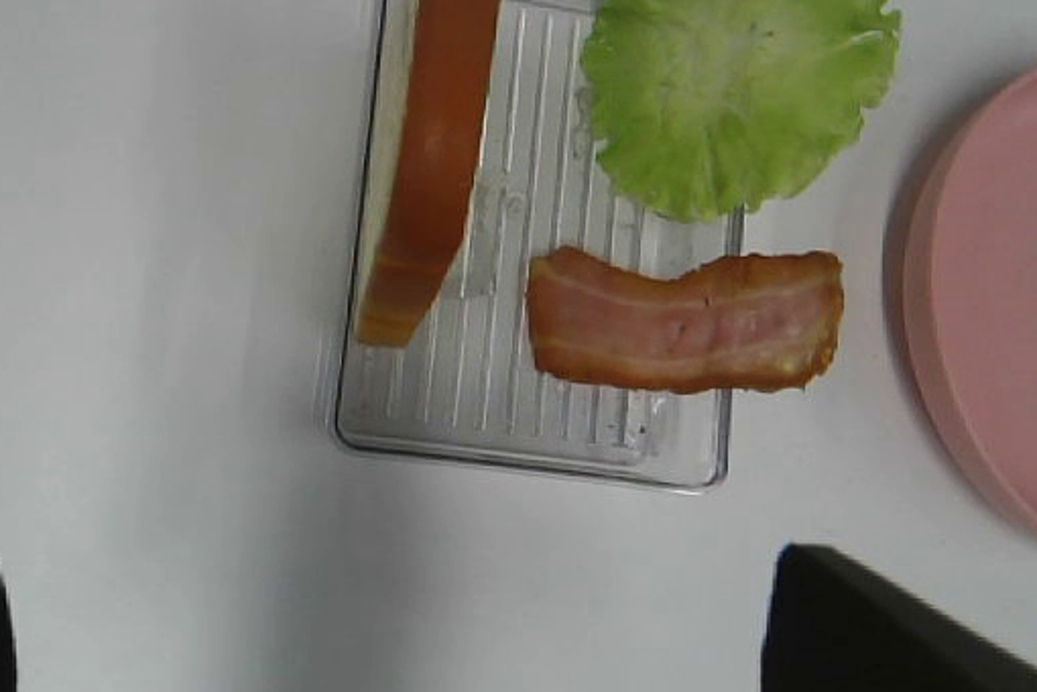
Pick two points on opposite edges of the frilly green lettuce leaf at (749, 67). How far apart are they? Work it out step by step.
Real span ≈ 11.4 cm
Opposite edges: (582, 67), (893, 67)
Span in pixels = 893 − 582 = 311 px
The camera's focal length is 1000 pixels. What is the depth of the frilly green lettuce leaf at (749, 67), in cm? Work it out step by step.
Depth = focal length × real span / span in pixels = 1000 × 11.4 / 311 = 36.7 cm
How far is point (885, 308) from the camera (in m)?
0.406
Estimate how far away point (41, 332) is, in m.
0.344
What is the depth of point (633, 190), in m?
0.379
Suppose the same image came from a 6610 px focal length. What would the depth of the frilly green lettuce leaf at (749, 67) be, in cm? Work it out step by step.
Depth = focal length × real span / span in pixels = 6610 × 11.4 / 311 = 242.3 cm
